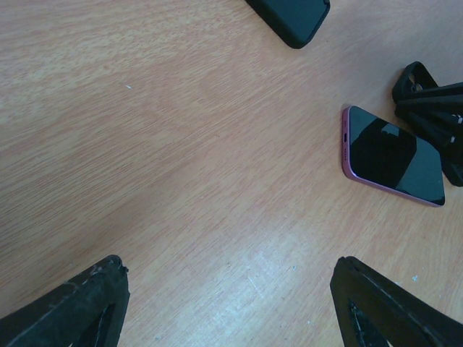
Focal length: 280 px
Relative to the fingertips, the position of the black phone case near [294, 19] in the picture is higher.
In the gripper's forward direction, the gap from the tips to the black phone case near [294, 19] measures 21cm.
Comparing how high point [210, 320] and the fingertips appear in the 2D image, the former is lower.
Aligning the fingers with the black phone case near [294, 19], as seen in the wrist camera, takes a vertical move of 8cm up.
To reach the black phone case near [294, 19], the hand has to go right.
